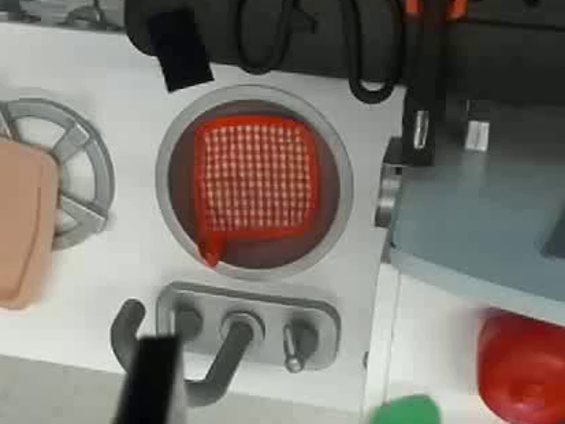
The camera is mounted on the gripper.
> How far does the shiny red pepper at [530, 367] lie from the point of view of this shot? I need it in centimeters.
Approx. 36.4 centimeters
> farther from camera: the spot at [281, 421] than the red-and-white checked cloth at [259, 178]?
Yes
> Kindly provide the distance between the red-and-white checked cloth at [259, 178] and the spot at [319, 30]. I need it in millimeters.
Approx. 346 millimeters
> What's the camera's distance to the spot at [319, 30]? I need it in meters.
Approx. 0.515 meters
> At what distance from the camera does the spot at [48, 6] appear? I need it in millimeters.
Approx. 866 millimeters
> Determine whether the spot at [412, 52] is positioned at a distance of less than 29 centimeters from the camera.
No
